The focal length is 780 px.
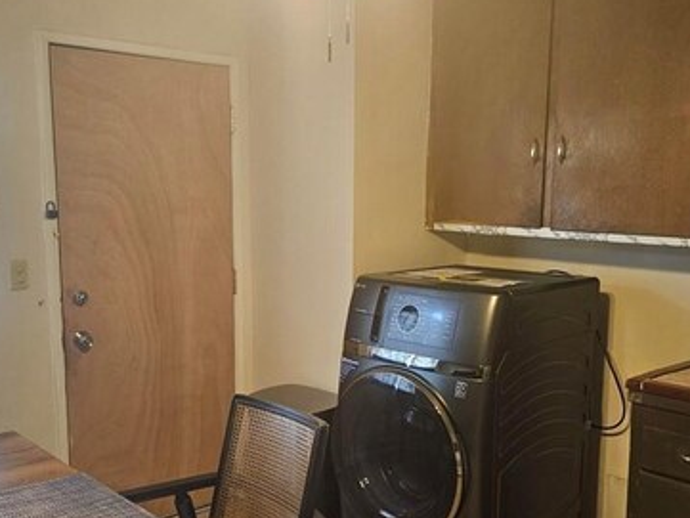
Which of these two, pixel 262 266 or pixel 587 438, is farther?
pixel 262 266

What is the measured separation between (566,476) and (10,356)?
2.07m

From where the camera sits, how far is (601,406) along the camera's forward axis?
2950mm

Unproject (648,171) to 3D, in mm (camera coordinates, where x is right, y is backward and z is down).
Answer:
(970, -2497, -278)

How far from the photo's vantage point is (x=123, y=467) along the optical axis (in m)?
3.21

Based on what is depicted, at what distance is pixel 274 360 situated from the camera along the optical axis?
347cm

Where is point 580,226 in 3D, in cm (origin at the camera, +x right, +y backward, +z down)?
(81, -268, -11)

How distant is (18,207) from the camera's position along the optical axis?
9.47 ft

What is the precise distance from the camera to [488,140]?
294 centimetres

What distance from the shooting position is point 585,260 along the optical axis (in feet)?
9.79

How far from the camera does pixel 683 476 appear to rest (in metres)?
2.12

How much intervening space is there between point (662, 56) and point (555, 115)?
405mm

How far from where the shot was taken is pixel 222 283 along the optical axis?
347 centimetres

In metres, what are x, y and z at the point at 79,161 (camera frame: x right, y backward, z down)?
(-1.02, -3.04, -0.37)

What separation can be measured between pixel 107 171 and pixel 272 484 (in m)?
1.62

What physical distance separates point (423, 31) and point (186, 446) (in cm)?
200

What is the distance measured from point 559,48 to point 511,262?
889 millimetres

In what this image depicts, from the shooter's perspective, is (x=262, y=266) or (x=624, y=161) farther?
(x=262, y=266)

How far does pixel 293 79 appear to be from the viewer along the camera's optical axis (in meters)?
3.23

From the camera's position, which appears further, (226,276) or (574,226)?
(226,276)

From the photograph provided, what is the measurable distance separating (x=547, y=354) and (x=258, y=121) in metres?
1.65
